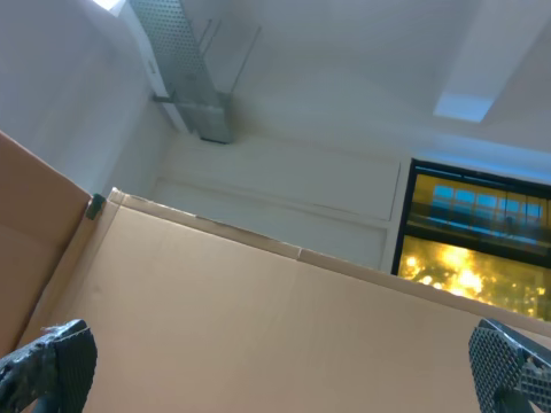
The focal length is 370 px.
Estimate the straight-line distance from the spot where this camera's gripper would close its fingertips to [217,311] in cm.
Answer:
80.3

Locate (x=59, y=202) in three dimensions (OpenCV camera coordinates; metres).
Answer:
(-0.458, -0.009, 0.799)

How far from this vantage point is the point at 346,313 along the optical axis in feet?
2.758

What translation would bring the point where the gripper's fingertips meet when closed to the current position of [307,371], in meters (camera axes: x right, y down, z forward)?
(0.067, 0.323, 0.707)

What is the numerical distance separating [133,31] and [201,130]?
32.59 inches

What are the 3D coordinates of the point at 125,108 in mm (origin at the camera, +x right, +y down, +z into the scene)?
(-1004, -659, 2522)

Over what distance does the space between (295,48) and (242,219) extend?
1195 mm

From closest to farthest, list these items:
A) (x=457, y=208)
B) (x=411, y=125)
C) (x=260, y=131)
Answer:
(x=411, y=125) < (x=457, y=208) < (x=260, y=131)

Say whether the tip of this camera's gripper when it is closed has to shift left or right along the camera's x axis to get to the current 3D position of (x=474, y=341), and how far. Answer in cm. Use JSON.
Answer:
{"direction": "right", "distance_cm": 4.9}

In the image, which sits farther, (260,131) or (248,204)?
(260,131)

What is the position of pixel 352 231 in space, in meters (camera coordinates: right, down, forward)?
(0.529, 0.168, 2.527)

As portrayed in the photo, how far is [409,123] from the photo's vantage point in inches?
94.94

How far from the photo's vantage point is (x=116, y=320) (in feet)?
2.834

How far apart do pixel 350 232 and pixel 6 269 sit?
2.081 metres

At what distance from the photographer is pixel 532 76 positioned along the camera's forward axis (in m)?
2.061

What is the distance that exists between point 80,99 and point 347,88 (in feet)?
5.838

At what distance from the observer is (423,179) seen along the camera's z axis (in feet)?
8.846

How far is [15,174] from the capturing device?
0.690 meters

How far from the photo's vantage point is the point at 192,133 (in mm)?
2929

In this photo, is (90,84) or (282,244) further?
(90,84)

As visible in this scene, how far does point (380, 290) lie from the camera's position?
0.856 meters

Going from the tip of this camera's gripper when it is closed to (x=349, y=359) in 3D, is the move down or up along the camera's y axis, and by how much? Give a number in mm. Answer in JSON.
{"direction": "down", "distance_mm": 300}

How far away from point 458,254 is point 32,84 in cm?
288.2

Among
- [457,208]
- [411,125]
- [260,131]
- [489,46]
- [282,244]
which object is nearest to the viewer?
[282,244]

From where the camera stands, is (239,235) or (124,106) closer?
(239,235)

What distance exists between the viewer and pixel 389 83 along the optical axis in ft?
7.919

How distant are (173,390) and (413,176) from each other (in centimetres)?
234.3
